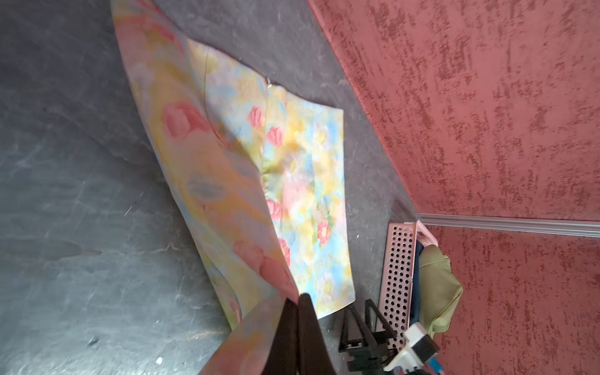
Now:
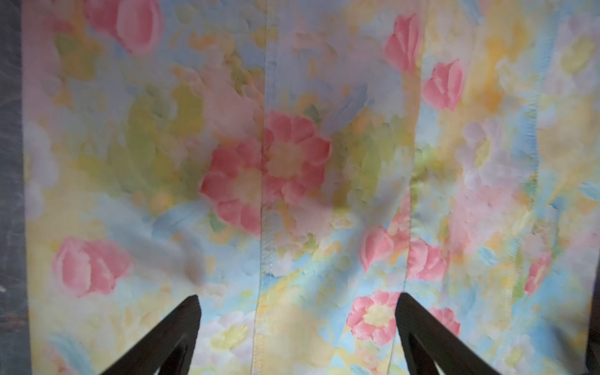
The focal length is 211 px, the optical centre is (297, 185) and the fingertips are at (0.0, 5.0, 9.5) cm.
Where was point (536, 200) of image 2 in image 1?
[315, 191]
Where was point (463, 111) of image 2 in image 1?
[283, 148]
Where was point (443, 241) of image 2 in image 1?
[280, 201]
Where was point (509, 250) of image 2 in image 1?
[308, 215]
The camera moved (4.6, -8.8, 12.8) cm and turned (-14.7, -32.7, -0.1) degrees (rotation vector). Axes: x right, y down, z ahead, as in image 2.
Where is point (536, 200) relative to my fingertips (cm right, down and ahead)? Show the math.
Match in image 1: (315, 191)
Lens distortion: small
With the camera's turn undone = (315, 191) rotated by (14.7, 32.7, 0.1) degrees = (463, 129)
Shift in x = 463 - 536 = -73 px
Pixels from centre = 463 - 297 = 166 px
Depth = (focal length × move right - pixels from centre × move ahead) / shift = (211 × 4.6 - 166 × 12.8) / (-73) = (970.6 - 2124.8) / (-73) = -1154.2 / (-73) = 15.8 cm
Right of the camera = (x - centre x) × depth / focal length = (536 - 297) × 15.8 / 211 = 17.9 cm
Down from the camera = (y - centre y) × depth / focal length = (200 - 185) × 15.8 / 211 = 1.1 cm
From the fingertips = (right, down, depth) - fingertips = (17.9, 1.1, 15.8) - (0.0, 5.0, 9.5) = (17.9, -3.9, 6.3) cm
If I closed now, would that point be between the fingertips? no
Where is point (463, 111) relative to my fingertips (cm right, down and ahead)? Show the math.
Match in image 1: (283, 148)
Lens distortion: small
With the camera's turn undone = (283, 148) rotated by (14.7, 32.7, 0.1) degrees = (419, 76)
Shift in x = 419 - 463 = -44 px
Pixels from centre = 419 - 297 = 122 px
Depth = (focal length × move right - pixels from centre × move ahead) / shift = (211 × 4.6 - 122 × 12.8) / (-44) = (970.6 - 1561.6) / (-44) = -591 / (-44) = 13.4 cm
Right of the camera ≈ 10.6 cm
Down from the camera ≈ -4.5 cm
From the fingertips = (right, down, depth) - fingertips = (10.6, -4.5, 13.4) - (0.0, 5.0, 9.5) = (10.6, -9.5, 3.9) cm
If I closed now, would that point be between the fingertips? no
